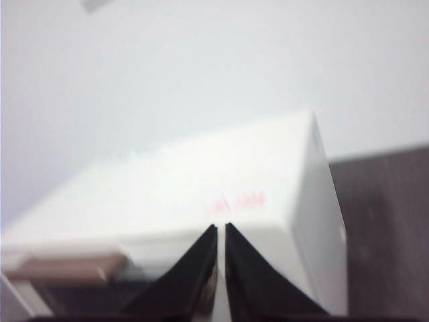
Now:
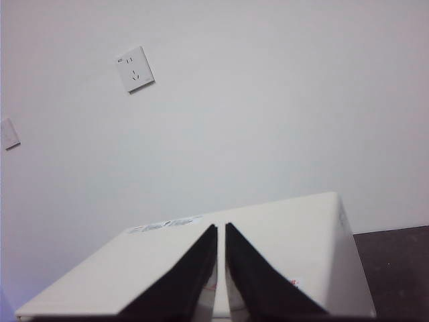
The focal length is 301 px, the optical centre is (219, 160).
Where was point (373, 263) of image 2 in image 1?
[345, 188]
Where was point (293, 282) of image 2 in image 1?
[261, 198]
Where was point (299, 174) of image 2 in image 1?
[277, 104]
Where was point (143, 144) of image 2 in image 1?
[110, 75]
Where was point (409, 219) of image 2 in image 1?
[383, 146]
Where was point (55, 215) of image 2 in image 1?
[25, 154]
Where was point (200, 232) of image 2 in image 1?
[172, 160]
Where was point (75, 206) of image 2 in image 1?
[44, 144]
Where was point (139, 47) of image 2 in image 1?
out of view
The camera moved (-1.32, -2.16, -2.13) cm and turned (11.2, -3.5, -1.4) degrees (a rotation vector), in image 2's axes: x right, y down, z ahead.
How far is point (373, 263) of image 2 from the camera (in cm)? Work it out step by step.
Same point in image 1: (345, 188)
Lens distortion: small
Without the rotation = (345, 188) rotated by (-11.2, 3.5, 1.4) degrees = (371, 255)
Parallax in y = 255 - 263 = -8 px, too small to triangulate
Depth: about 55.3 cm
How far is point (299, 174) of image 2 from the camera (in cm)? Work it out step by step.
Same point in image 1: (277, 104)
Lens distortion: small
Without the rotation = (277, 104) rotated by (-11.2, 3.5, 1.4) degrees = (296, 165)
Parallax in y = 165 - 174 = -9 px, too small to triangulate
Depth: about 66.4 cm
